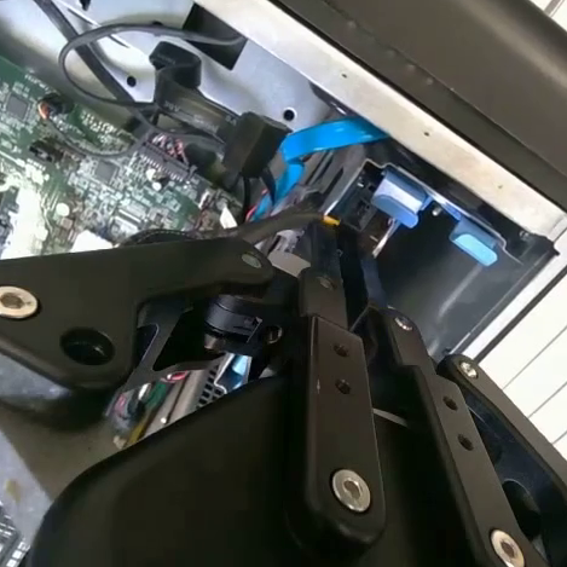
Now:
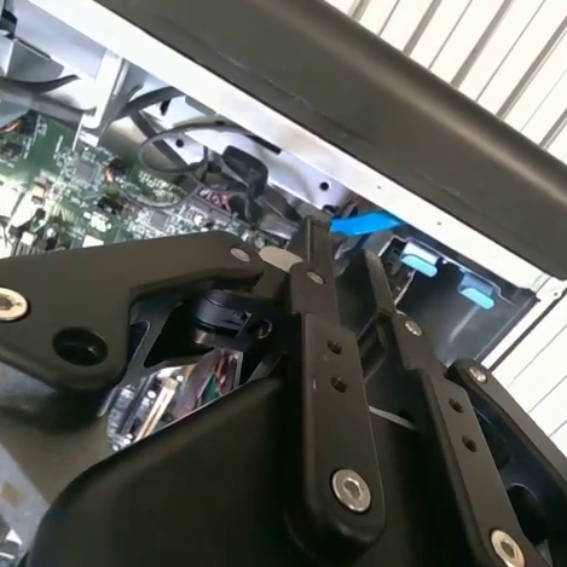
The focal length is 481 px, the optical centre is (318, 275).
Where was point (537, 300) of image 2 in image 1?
[554, 253]
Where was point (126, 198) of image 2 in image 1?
[66, 143]
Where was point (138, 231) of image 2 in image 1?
[80, 185]
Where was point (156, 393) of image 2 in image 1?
hidden
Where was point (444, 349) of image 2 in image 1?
[430, 329]
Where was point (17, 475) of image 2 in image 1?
on the gripper
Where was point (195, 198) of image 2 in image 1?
[146, 146]
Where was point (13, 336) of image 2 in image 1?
on the gripper
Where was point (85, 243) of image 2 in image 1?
[18, 197]
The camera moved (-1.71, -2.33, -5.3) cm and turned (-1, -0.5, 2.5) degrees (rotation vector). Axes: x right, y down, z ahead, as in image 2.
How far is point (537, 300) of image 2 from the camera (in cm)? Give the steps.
In image 1: (554, 253)
Lens distortion: small
With the camera's turn undone = (554, 253) rotated by (1, 0.5, -2.5) degrees = (558, 234)
Shift in y = 234 - 300 = -66 px
Pixels from centre = 234 - 275 = -41 px
Depth = (focal length * move down - pixels from centre * move ahead) / shift = (481 * (-2.33) - (-41) * (-5.3)) / (-66) = (-1120.73 - 217.3) / (-66) = -1338.03 / (-66) = 20.3 cm
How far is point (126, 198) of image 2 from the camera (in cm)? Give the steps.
In image 1: (66, 143)
Lens distortion: small
With the camera's turn undone = (66, 143) rotated by (1, 0.5, -2.5) degrees = (64, 146)
Shift in x = 64 - 126 = -62 px
Pixels from centre = 64 - 318 = -254 px
Depth = (focal length * move right - pixels from centre * move ahead) / shift = (481 * (-1.71) - (-254) * (-5.3)) / (-62) = (-822.51 - 1346.2) / (-62) = -2168.71 / (-62) = 35.0 cm
